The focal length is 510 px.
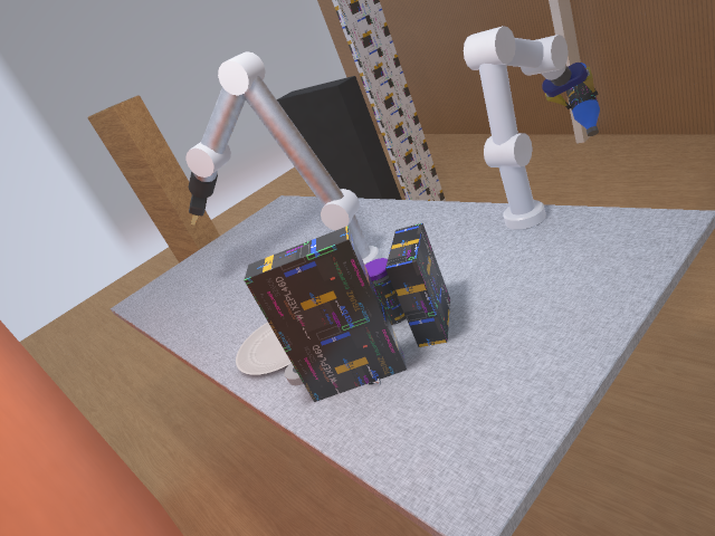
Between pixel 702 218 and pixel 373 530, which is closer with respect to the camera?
pixel 702 218

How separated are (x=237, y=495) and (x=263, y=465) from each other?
0.496ft

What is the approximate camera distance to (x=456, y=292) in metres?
1.188

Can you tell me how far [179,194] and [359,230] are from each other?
3.347ft

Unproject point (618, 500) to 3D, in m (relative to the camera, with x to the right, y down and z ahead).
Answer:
(0.751, 0.671, 1.483)

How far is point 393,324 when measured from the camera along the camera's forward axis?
1170 mm

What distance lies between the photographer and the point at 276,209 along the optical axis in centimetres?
224.3

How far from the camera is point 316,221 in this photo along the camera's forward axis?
6.317 ft

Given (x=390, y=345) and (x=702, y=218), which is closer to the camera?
(x=390, y=345)

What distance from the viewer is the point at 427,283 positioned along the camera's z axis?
99.9 cm

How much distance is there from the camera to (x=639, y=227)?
1.131 metres

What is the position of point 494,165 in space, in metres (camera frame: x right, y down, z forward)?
(0.338, -0.253, 1.272)

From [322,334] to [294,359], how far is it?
78 millimetres

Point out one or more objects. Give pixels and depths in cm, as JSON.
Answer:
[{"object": "bottle", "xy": [584, 106], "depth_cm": 141.7}, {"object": "box", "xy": [419, 285], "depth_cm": 98.5}]

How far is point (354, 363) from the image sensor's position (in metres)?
1.007

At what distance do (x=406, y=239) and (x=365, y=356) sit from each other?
0.250 meters

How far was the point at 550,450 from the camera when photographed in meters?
0.753

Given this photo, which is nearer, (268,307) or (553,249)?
(268,307)
